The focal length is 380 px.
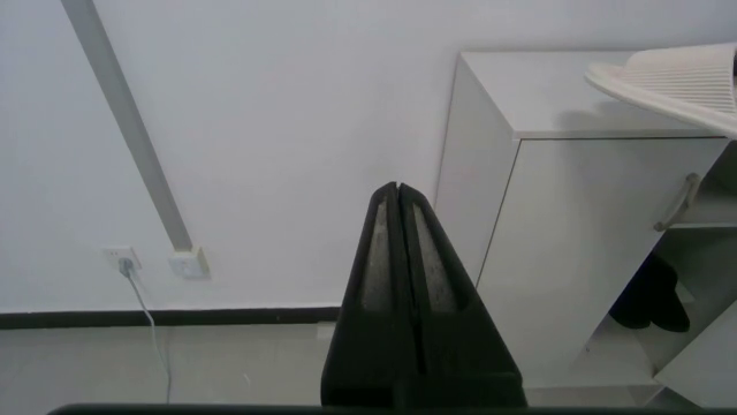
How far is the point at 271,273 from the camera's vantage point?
948mm

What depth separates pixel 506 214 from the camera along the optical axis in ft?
1.490

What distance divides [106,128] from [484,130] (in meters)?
0.651

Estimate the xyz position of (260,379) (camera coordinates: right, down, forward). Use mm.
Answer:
(-271, 425, 963)

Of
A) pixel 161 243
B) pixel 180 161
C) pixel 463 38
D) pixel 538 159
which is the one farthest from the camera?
pixel 161 243

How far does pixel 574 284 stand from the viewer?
1.861 feet

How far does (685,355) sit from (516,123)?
0.706m

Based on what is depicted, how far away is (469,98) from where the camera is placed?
549 millimetres

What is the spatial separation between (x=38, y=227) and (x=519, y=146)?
0.990 meters

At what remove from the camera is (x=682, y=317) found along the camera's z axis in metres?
0.688

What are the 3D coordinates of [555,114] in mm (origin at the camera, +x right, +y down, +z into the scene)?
(209, -109, 415)

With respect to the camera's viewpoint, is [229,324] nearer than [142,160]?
No

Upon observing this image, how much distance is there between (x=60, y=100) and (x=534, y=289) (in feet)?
2.764

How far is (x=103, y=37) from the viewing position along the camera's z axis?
577 mm

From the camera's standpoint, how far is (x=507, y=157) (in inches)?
16.45

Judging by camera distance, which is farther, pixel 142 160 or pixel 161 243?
pixel 161 243

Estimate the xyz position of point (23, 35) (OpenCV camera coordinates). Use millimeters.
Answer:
(-528, -275, 578)

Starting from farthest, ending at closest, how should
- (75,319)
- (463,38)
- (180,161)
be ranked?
(75,319) → (180,161) → (463,38)

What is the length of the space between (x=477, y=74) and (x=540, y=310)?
38.3 centimetres

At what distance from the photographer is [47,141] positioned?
693 mm

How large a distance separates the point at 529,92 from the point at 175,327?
106.0cm

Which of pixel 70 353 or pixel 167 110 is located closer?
pixel 167 110

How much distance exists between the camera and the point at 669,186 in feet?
1.471
